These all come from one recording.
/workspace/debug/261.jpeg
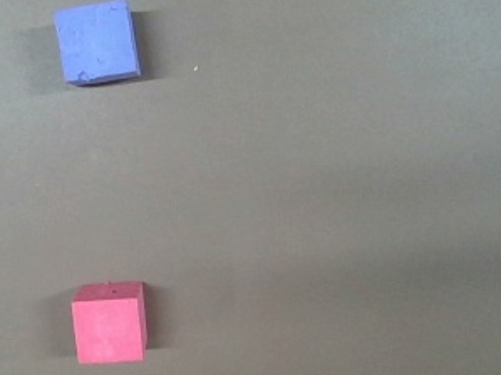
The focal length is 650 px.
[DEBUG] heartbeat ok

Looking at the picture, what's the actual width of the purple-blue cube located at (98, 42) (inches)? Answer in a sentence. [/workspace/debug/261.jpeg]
It's about 2.5 in across.
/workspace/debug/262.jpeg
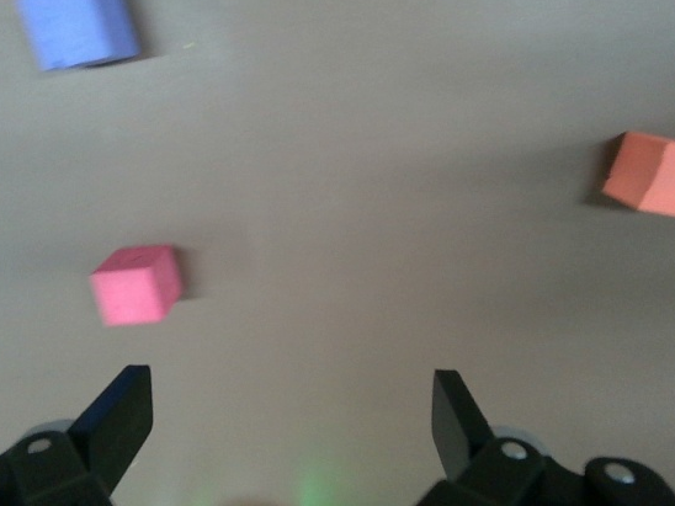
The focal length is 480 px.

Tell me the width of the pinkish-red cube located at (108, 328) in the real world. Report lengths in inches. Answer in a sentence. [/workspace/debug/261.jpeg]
I'd say 2.6 in.
